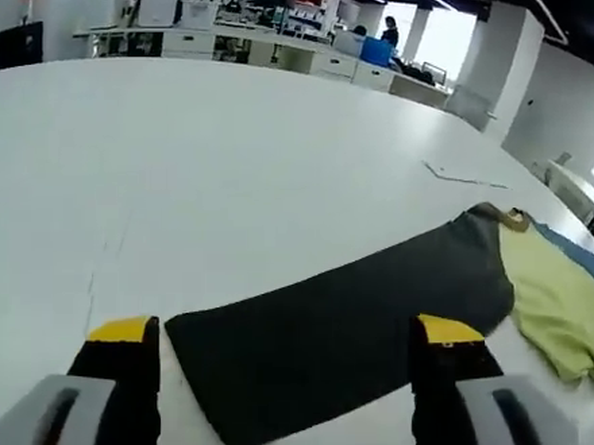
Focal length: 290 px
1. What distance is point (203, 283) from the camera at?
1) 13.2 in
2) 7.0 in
2)
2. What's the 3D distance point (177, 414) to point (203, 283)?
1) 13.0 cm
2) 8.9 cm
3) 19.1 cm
2)
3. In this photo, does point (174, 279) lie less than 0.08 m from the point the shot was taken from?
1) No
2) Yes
1)
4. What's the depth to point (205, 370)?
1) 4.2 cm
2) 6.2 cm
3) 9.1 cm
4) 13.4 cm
4)
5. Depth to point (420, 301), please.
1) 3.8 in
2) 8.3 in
2)
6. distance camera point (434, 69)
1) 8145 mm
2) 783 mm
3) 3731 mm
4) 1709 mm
3)
